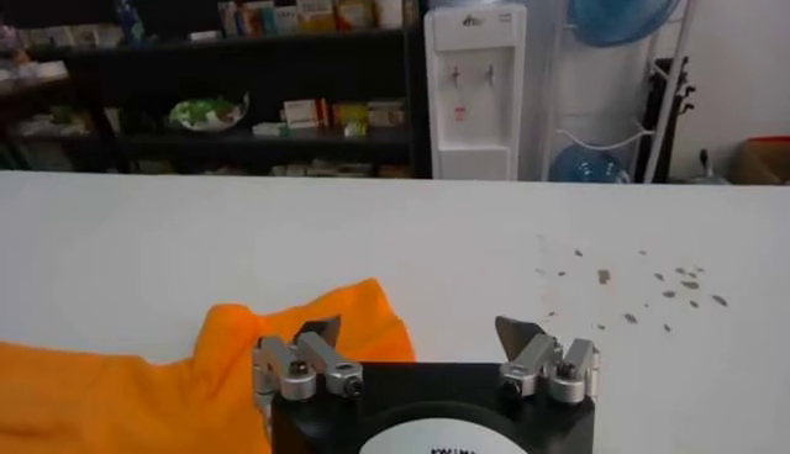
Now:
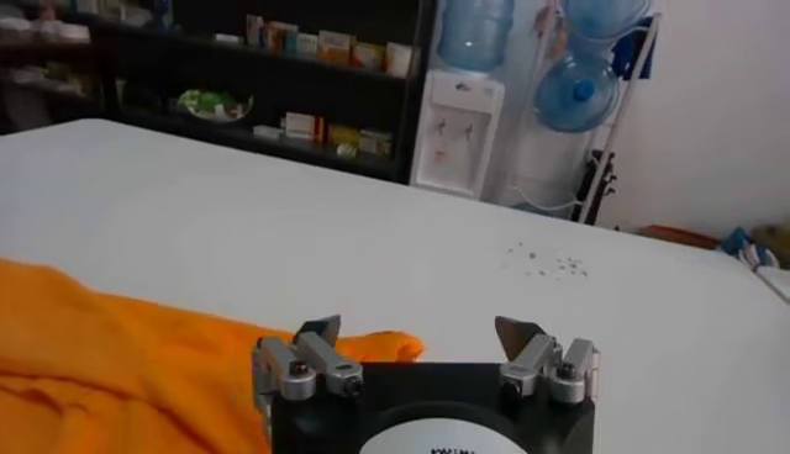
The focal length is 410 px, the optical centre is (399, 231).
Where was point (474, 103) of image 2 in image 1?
[490, 37]
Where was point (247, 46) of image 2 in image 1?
[225, 38]
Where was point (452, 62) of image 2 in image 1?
out of view
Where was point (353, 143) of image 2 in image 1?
[362, 120]
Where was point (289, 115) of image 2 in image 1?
[287, 105]
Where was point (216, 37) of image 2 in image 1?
[192, 37]
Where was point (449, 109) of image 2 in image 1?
[460, 52]
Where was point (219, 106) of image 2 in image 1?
[210, 114]
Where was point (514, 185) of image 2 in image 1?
[558, 128]
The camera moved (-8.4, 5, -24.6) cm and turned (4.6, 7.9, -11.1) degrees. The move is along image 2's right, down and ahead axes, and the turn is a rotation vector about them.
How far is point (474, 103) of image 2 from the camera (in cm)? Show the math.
Same point in image 1: (490, 37)
Lens distortion: small
With the camera's turn undone = (490, 37) rotated by (-4.6, -7.9, 11.1) degrees = (461, 94)
Disparity in x = 461 − 474 = -13 px
Pixels from centre = 461 − 399 = 62 px
Depth = (focal length × move right − pixels from centre × move ahead) / disparity = (410 × (-8.4) − 62 × (-24.6)) / (-13) = (-3444 − (-1525.2)) / (-13) = -1918.8 / (-13) = 147.6 cm
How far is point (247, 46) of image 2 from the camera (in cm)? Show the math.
Same point in image 1: (225, 38)
Lens distortion: small
With the camera's turn undone = (225, 38) rotated by (-4.6, -7.9, 11.1) degrees = (202, 30)
Disparity in x = 202 − 247 = -45 px
Pixels from centre = 202 − 399 = -197 px
Depth = (focal length × move right − pixels from centre × move ahead) / disparity = (410 × (-8.4) − (-197) × (-24.6)) / (-45) = (-3444 − 4846.2) / (-45) = -8290.2 / (-45) = 184.2 cm
